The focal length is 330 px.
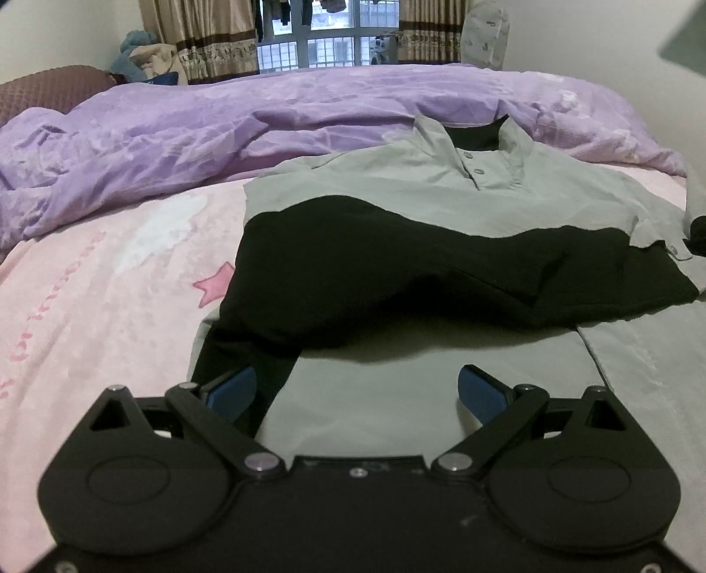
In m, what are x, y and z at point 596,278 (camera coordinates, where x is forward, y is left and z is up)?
(0.202, -0.175, 0.010)

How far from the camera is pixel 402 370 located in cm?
18.0

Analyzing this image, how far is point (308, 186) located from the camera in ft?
1.04

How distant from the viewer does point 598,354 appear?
0.18m

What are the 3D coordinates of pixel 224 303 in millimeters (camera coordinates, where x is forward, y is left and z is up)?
(210, 90, -7)

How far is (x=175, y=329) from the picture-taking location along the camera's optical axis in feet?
0.72

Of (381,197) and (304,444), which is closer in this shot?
(304,444)

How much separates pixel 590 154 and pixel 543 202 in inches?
11.60

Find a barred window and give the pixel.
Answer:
(326, 39)

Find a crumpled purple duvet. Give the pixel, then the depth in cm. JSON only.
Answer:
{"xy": [220, 132], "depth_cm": 42.1}

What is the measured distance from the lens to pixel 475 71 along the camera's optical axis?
601 millimetres

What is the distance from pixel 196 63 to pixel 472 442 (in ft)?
8.17

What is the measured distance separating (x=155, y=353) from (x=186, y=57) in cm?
236.1

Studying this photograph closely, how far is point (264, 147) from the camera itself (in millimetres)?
420

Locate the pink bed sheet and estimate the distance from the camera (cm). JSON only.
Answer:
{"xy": [88, 308], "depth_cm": 23.7}

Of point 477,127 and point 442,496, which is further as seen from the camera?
point 477,127

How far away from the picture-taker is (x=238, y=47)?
1.71 meters

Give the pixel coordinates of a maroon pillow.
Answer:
(44, 88)

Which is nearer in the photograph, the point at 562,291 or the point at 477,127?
the point at 562,291

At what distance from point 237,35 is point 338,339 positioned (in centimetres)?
243.9

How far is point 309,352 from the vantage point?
7.67 inches
